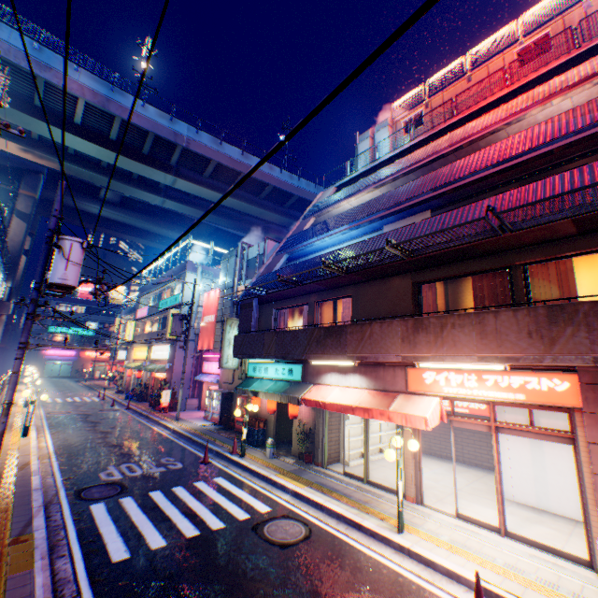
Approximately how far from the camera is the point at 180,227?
162 ft

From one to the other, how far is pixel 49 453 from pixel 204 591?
37.8 ft

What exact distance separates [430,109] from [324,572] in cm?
2176

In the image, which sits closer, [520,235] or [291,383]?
[520,235]

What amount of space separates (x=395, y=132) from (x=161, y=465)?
69.8 ft

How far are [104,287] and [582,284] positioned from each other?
1459 cm

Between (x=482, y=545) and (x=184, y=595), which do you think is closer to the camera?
(x=184, y=595)

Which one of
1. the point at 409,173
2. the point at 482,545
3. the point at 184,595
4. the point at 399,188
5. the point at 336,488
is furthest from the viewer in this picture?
the point at 409,173

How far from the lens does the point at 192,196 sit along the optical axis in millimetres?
37812

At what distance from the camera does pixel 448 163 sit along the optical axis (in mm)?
14125

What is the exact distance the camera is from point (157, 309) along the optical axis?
102ft

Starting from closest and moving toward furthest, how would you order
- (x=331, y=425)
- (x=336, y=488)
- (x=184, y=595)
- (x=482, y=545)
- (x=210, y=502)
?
(x=184, y=595), (x=482, y=545), (x=210, y=502), (x=336, y=488), (x=331, y=425)

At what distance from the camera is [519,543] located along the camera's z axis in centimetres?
717

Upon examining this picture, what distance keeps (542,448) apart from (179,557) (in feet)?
34.5

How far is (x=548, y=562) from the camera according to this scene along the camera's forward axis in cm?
643

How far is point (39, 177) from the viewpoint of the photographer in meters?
35.0

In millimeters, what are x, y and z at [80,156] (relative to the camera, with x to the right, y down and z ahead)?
(-23008, -15027, 31531)

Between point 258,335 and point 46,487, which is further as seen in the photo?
point 258,335

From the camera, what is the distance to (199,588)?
5.54 metres

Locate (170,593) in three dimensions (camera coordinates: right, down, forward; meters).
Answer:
(-2.31, 5.30, 5.37)

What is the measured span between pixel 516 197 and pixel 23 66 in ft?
109

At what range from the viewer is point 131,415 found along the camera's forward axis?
22391 millimetres

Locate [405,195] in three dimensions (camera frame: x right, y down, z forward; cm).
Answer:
(440, -429, 1241)
